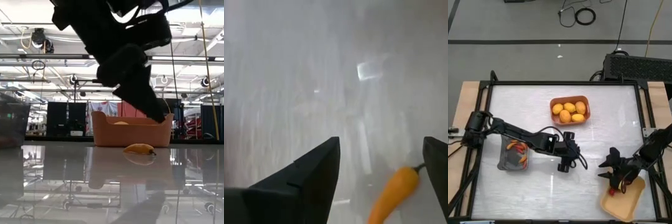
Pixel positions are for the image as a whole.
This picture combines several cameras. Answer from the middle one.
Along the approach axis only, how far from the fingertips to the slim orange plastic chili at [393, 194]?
It's 15 mm.

